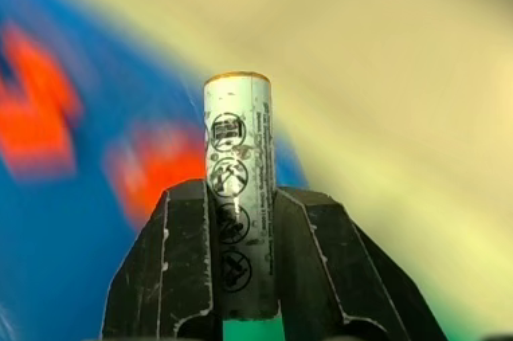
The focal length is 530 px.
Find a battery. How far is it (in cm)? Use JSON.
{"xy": [238, 97], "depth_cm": 11.2}
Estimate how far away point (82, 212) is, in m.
0.233
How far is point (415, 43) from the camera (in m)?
0.308
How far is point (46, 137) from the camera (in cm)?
24.3
